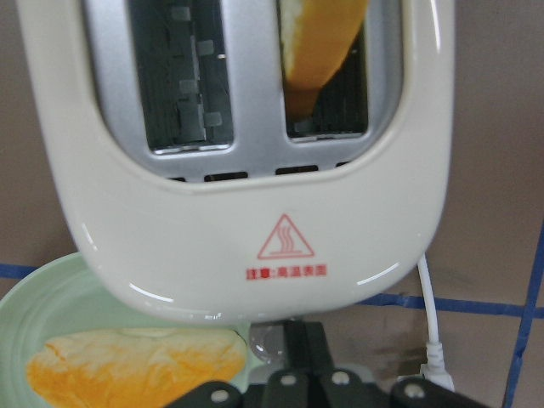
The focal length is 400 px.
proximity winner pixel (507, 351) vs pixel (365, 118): pixel (365, 118)
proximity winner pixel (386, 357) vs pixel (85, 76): pixel (85, 76)
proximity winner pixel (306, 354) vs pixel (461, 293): pixel (306, 354)
